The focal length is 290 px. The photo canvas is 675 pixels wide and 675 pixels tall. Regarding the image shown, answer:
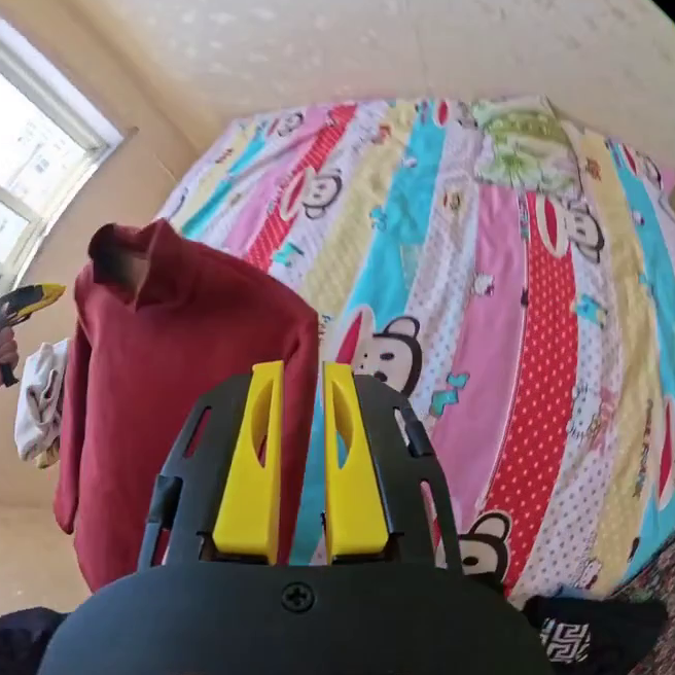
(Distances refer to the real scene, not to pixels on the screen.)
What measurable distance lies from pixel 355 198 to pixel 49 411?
85.6 cm

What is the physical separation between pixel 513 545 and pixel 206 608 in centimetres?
43.5

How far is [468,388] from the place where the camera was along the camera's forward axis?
402 millimetres

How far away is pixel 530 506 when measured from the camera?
305mm

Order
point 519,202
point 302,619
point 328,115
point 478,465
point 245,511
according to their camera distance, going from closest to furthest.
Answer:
1. point 302,619
2. point 245,511
3. point 478,465
4. point 519,202
5. point 328,115

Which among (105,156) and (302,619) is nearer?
(302,619)

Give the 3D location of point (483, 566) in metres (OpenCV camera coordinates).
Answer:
(0.211, 0.296, 0.286)

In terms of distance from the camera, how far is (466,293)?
0.469 m

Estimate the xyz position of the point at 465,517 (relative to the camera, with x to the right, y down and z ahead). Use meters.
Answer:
(0.183, 0.234, 0.324)

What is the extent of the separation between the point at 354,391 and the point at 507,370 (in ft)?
1.279

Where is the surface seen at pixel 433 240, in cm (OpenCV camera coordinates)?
(18.7, -18.9, 53.4)

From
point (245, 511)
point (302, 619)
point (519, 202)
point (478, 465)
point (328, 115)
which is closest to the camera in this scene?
point (302, 619)

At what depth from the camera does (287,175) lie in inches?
29.24

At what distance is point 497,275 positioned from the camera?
474 millimetres

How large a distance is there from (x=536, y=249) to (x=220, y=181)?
90.7cm

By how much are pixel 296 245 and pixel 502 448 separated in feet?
1.760

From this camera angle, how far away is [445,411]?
1.304ft

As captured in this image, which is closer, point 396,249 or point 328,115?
point 396,249

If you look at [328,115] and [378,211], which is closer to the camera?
[378,211]

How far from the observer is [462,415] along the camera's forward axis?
1.275ft

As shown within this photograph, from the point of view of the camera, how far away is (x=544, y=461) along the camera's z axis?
32.5cm

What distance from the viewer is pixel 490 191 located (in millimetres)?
562
